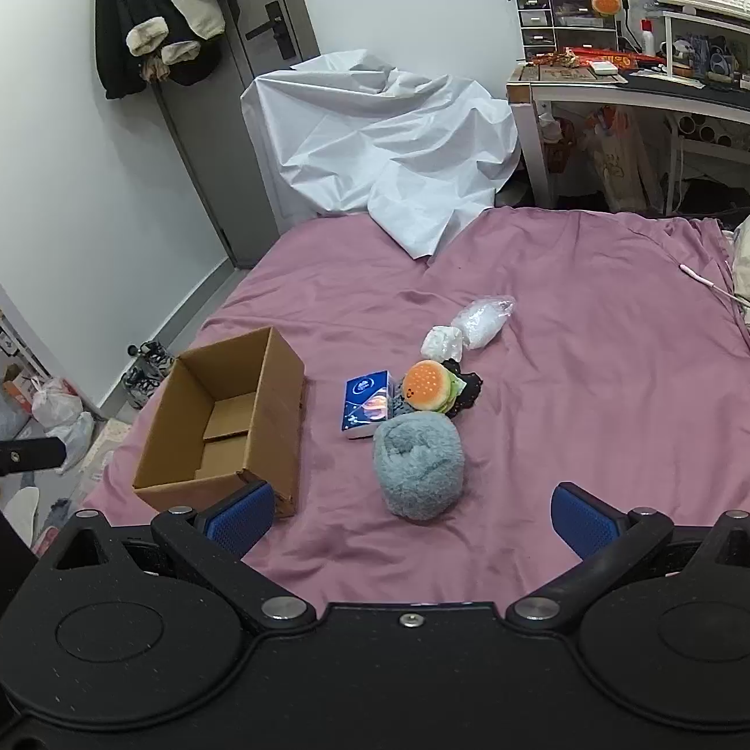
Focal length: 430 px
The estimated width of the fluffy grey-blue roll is 0.075 meters.
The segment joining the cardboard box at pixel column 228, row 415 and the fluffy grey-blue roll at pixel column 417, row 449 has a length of 0.317 meters.
